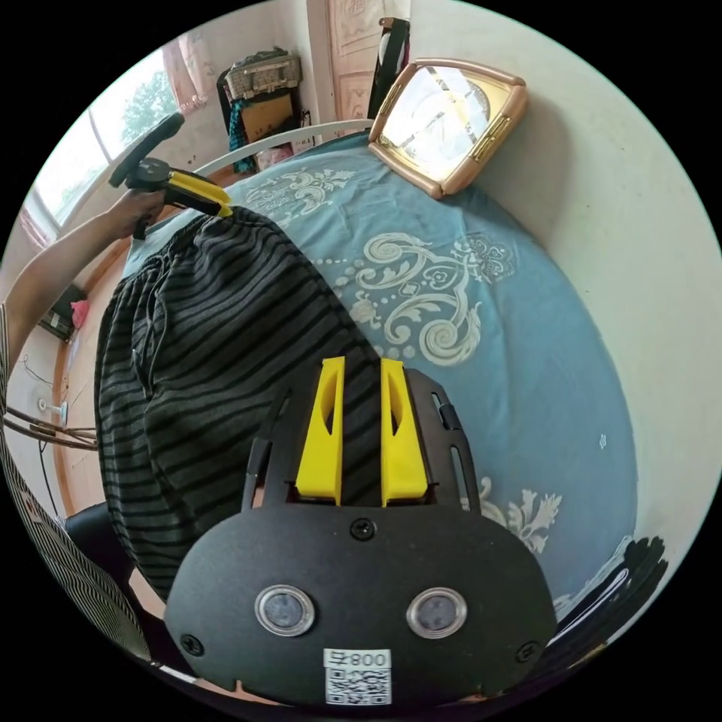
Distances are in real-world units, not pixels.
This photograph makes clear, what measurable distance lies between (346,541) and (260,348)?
29.1cm

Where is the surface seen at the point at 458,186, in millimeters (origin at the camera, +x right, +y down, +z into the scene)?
(213, -407, 345)

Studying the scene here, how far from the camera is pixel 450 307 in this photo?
0.306 metres

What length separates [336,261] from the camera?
34.2 centimetres

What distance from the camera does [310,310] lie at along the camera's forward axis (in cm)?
29.1

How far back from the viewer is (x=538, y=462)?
9.00 inches

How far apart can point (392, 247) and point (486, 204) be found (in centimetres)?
32.0

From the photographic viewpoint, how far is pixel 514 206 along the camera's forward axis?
13.48 inches

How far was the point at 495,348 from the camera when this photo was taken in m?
0.281

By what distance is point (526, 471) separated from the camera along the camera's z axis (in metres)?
0.227

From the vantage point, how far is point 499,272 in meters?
0.321

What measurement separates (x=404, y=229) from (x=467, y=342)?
0.255 metres

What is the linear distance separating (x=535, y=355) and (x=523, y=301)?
100mm

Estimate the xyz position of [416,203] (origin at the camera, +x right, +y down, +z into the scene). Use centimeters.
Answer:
(11.8, -37.1, 38.9)

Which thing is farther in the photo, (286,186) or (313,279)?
(286,186)

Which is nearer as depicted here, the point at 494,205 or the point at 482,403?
the point at 482,403

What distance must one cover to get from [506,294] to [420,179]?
1.198 ft

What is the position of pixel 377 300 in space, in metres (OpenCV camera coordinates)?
(0.021, -0.101, 0.315)

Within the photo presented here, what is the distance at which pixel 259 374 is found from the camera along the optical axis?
0.280 metres

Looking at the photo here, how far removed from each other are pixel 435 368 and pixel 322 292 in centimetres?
19.6

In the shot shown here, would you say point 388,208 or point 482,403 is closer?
point 482,403
